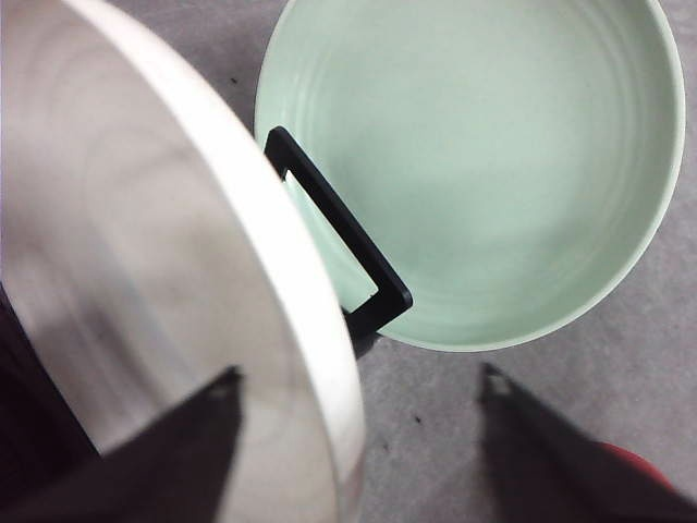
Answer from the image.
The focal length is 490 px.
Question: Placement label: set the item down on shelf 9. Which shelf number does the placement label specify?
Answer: The placement label specifies shelf 9.

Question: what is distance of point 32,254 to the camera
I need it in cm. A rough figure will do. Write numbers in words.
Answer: Twenty-one centimetres.

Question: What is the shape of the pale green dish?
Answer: The pale green dish is round.

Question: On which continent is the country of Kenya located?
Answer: Kenya is located in Africa.

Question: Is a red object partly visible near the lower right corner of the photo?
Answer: Yes, it is.

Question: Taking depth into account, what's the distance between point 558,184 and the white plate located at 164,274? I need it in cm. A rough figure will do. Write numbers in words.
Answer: Seventeen centimetres.

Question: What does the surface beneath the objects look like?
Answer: The surface is grey with a slightly mottled appearance.

